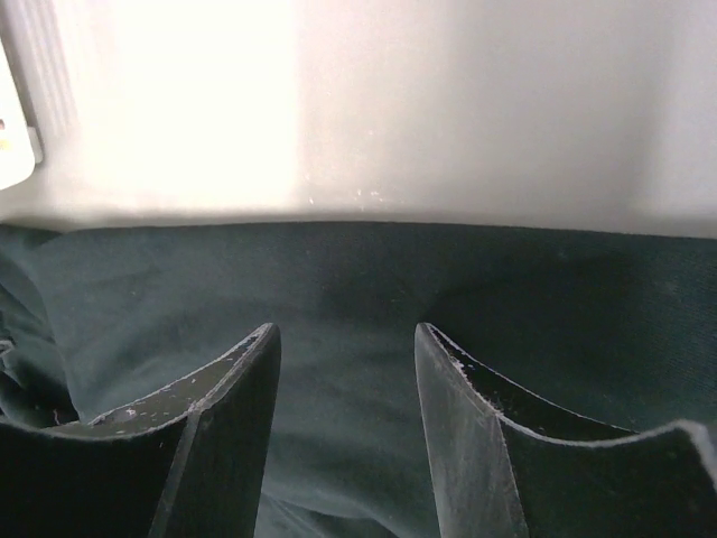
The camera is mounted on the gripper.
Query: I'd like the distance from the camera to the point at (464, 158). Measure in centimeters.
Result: 13 centimeters
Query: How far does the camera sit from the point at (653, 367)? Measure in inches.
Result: 4 inches
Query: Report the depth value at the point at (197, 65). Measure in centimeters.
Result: 17 centimeters
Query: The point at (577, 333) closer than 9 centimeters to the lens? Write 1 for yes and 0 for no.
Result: 0
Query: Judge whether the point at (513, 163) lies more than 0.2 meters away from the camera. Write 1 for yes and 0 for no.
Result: 0
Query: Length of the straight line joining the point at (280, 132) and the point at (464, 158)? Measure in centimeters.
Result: 7 centimeters
